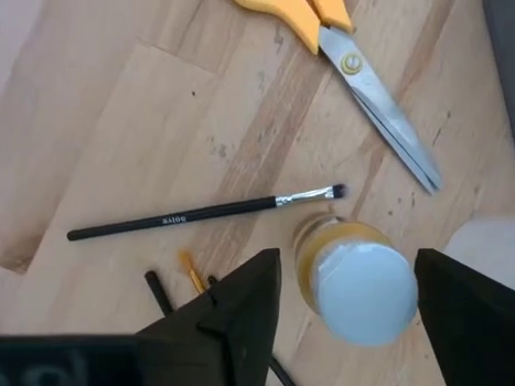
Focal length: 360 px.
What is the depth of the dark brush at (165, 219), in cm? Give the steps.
Real span ≈ 14.2 cm
Opposite edges: (67, 236), (346, 189)
Span in pixels = sqrt((346 - 67)^2 + (236 - 189)^2) = 283 px
Distance from the camera = focal length * real span / span in pixels = 360 * 14.2 / 283 = 18.1 cm
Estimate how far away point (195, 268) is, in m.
0.18
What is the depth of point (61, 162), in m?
0.18
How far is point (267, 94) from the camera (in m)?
0.18
